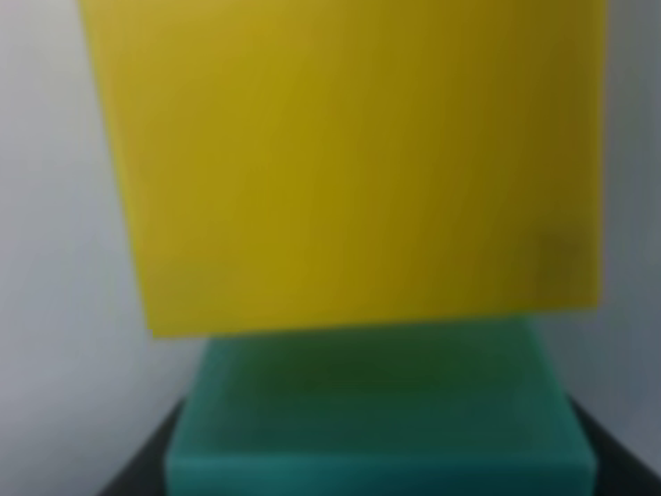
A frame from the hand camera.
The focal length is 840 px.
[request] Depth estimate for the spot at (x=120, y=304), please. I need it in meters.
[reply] approx. 0.137 m
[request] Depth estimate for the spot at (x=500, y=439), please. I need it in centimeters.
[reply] approx. 9.8 cm
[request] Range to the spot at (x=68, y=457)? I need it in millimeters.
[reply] approx. 99 mm
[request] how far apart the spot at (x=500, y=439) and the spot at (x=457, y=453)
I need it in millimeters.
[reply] approx. 6 mm
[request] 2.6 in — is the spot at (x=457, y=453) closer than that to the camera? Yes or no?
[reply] no
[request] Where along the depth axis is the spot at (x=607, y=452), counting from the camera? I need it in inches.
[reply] approx. 4.6 in
